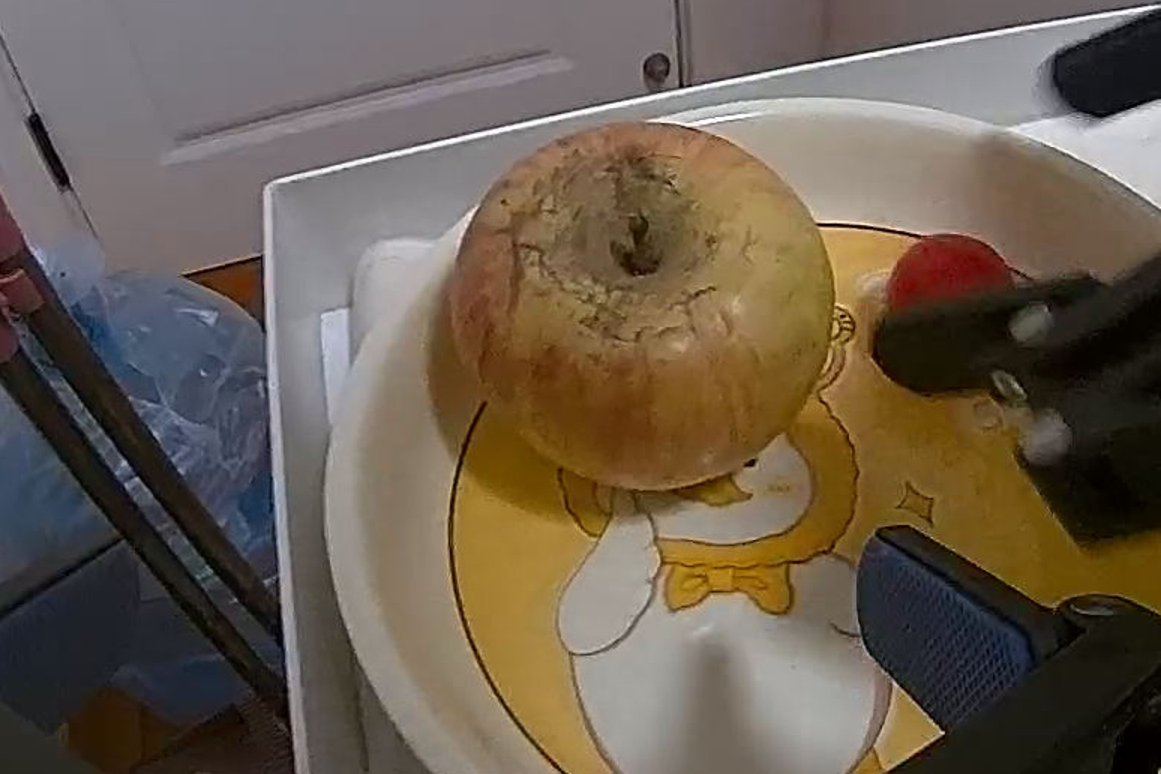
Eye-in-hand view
**Question:** Could you tell me whether the apple at [642, 293] would fit into a gap 3.3 cm wide? Return a boolean.
**Answer:** False

**Question:** What's the depth of the tomato at [926, 266] in this frame? Round it.
**Answer:** Depth: 23 cm.

**Question:** depth from camera for the apple at [642, 293]
Round it.
**Answer:** Close to 19 cm.

